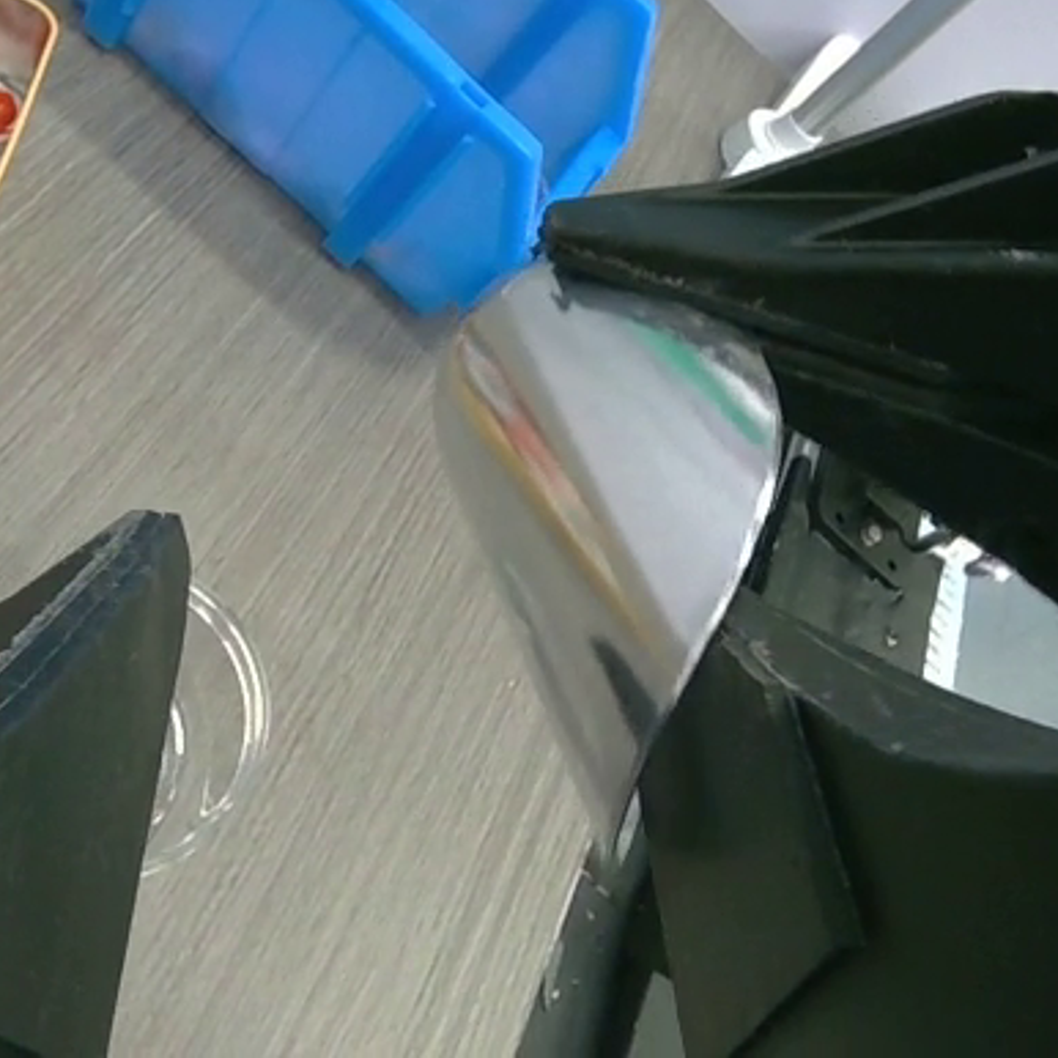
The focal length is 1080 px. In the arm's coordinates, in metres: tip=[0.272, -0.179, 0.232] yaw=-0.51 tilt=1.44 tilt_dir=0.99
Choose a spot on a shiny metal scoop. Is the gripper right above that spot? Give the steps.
Shiny metal scoop: at (612, 439)
Spot straight below the gripper: (392, 537)
Error right in the picture ≈ 0.012 m
Error up in the picture ≈ 0.002 m
Picture right, in the arm's axes = (cos(yaw), sin(yaw)) = (cos(-0.51), sin(-0.51)) = (0.873, -0.488)
Picture up, in the arm's axes = (-sin(yaw), cos(yaw)) = (0.488, 0.873)
Move = error right * picture right + error up * picture up = 0.012 * (0.873, -0.488) + 0.002 * (0.488, 0.873) = (0.011, -0.004) m
New position = tip + move = (0.272, -0.179) + (0.011, -0.004) = (0.283, -0.183) m
Length of the move = sqrt(0.011^2 + (-0.004)^2) = 0.012 m
Lined up (within 0.02 m)? 0.012 < 0.02, so yes
